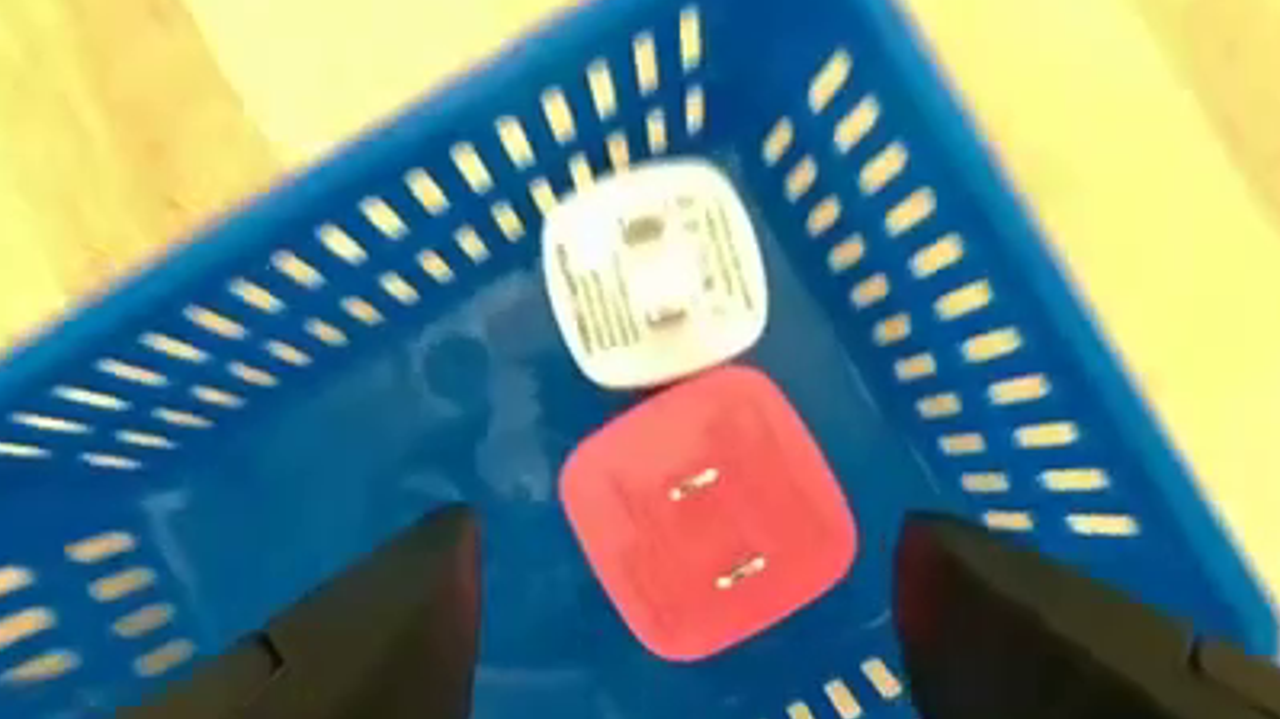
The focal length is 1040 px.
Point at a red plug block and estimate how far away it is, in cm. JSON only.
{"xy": [710, 511], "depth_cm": 13.9}
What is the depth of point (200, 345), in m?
0.145
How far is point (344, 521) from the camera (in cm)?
18.4
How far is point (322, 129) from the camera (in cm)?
18.8
